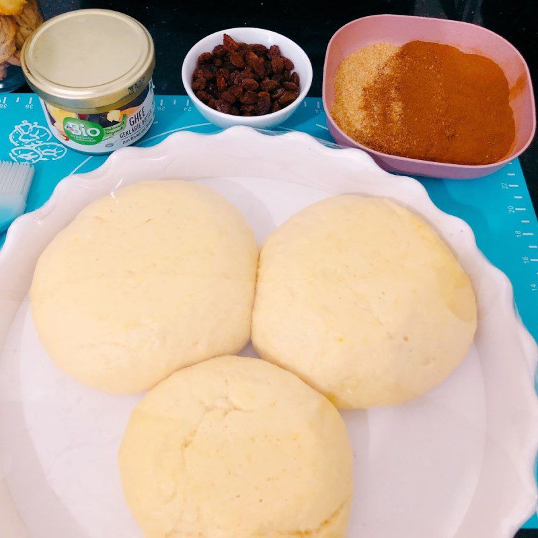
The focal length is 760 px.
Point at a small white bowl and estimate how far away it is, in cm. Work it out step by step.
Location: (248, 38)
Opposite edges: (183, 79), (311, 70)
Size in pixels = sqrt((311 - 183)**2 + (79 - 70)**2) = 128 px
True size ~ 9.9 cm
Depth = focal length * true size / size in pixels = 760 * 9.9 / 128 = 58.8 cm
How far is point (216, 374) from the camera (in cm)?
45.3
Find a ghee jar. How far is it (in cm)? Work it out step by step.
Location: (92, 78)
Opposite edges: (66, 13), (120, 146)
Size in pixels = sqrt((120 - 66)**2 + (146 - 13)**2) = 144 px
True size ~ 10.1 cm
Depth = focal length * true size / size in pixels = 760 * 10.1 / 144 = 53.3 cm
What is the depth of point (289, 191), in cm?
55.2
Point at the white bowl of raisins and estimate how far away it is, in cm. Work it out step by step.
Location: (246, 77)
Opposite edges: (181, 76), (311, 79)
Size in pixels = sqrt((311 - 181)**2 + (79 - 76)**2) = 130 px
True size ~ 9.8 cm
Depth = focal length * true size / size in pixels = 760 * 9.8 / 130 = 57.3 cm
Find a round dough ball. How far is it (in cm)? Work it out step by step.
Location: (145, 285)
Opposite edges: (44, 346), (248, 226)
Size in pixels = sqrt((248 - 44)**2 + (346 - 226)**2) = 237 px
True size ~ 14.5 cm
Depth = focal length * true size / size in pixels = 760 * 14.5 / 237 = 46.5 cm
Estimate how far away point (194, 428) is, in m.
0.438
